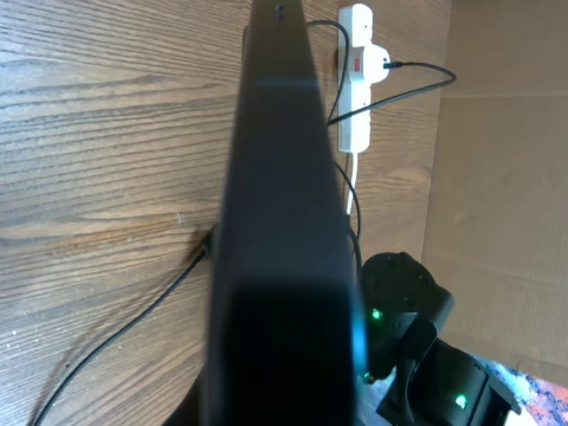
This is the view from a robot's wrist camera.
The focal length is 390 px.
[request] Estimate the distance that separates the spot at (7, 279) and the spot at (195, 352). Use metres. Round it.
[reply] They're about 0.22 metres apart.
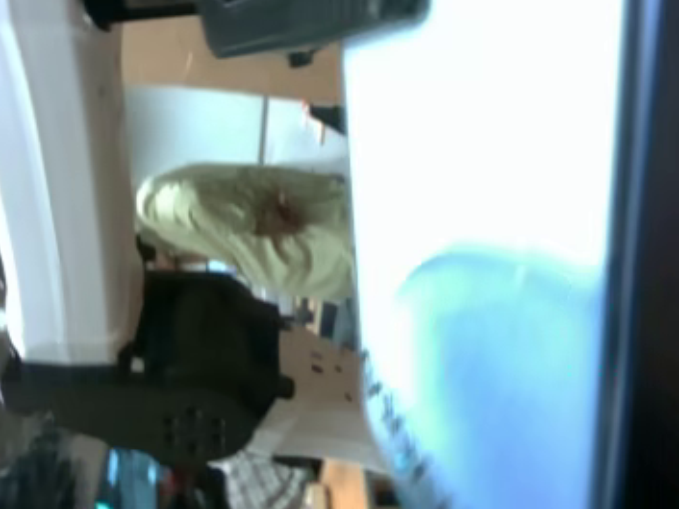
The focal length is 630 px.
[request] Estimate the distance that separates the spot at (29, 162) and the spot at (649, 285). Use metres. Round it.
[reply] They're about 0.24 metres apart.
